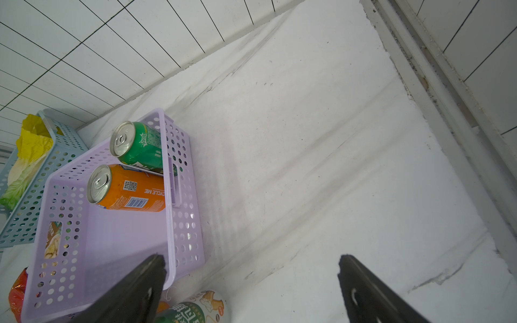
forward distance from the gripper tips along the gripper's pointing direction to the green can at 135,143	0.19 m.
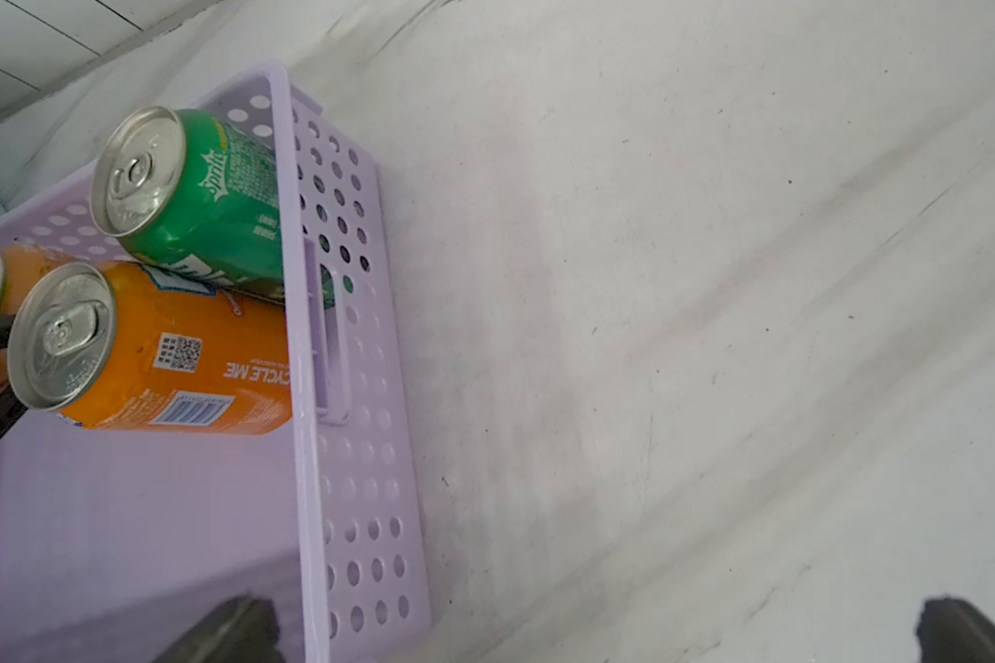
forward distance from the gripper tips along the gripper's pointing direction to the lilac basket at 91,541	0.21 m.
